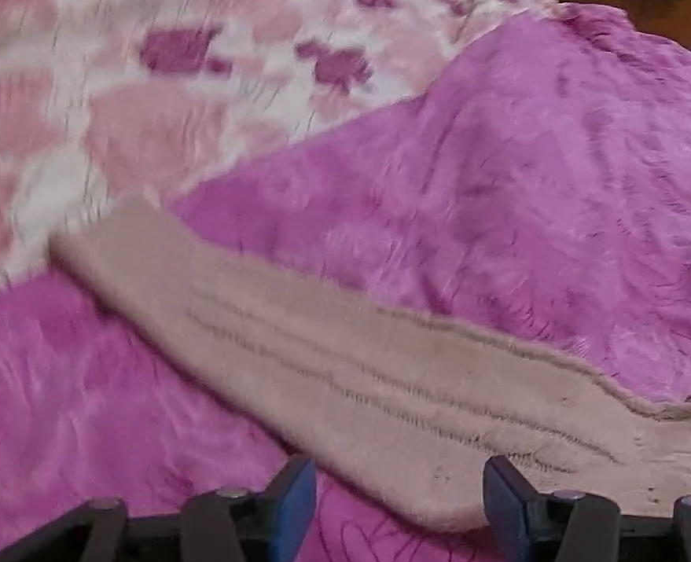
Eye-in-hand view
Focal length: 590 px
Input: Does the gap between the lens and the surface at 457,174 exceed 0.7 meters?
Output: no
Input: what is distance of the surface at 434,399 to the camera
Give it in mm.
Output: about 264 millimeters
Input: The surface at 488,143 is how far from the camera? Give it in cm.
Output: about 46.2 centimeters
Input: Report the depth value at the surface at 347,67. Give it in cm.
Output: about 55.7 centimeters
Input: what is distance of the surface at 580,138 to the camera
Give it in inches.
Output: about 21.8 inches
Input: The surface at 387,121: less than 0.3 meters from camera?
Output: no
